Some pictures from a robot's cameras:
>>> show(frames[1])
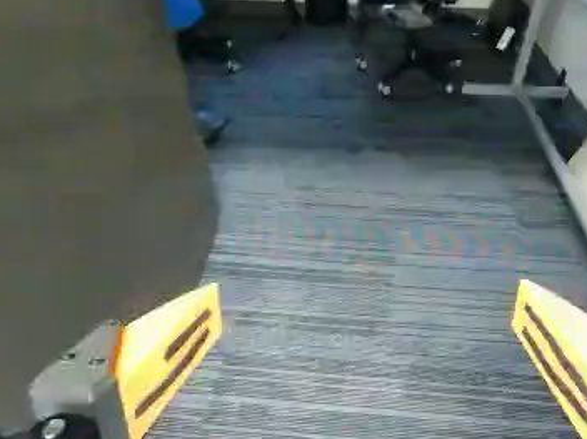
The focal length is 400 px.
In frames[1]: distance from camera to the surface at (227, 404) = 1016 mm
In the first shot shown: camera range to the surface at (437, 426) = 908 mm
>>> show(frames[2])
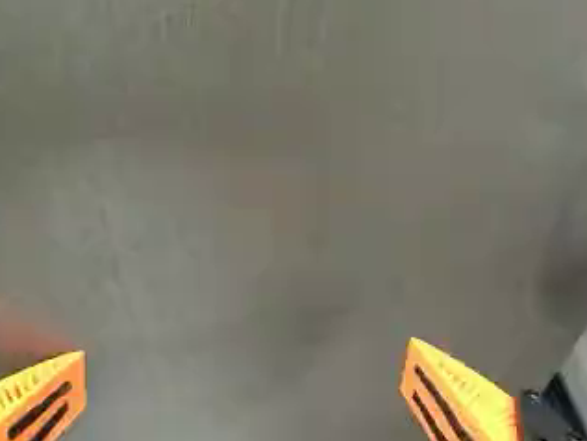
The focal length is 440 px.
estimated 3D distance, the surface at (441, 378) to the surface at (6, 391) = 146 mm
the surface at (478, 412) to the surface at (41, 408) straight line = 146 mm
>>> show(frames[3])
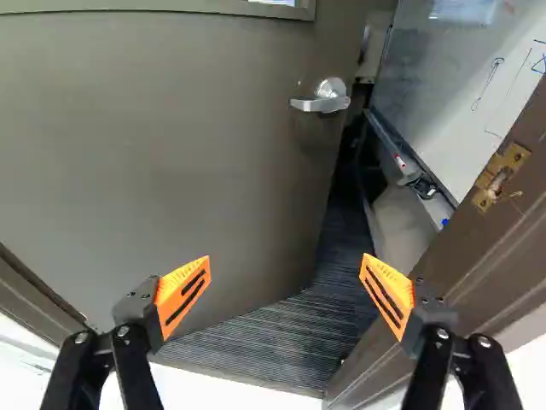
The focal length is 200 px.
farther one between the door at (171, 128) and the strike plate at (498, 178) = the door
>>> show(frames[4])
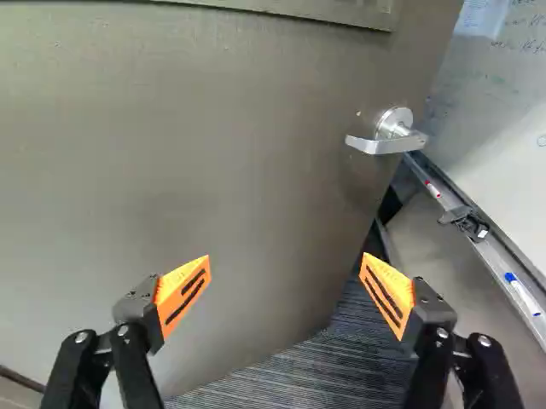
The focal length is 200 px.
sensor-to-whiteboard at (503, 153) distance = 607 mm
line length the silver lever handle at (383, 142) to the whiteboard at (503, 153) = 602 mm
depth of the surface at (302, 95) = 281 mm
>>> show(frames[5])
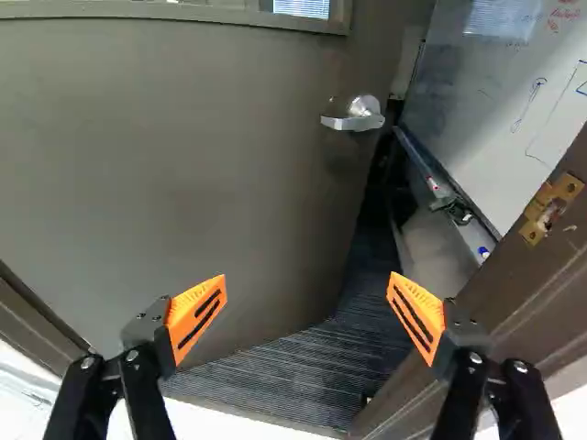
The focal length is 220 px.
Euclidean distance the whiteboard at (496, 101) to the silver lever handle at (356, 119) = 608 mm
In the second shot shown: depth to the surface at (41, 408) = 144 mm
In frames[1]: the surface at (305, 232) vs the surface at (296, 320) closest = the surface at (296, 320)
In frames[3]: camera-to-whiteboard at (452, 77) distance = 729 mm
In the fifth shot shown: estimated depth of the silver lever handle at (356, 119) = 457 mm
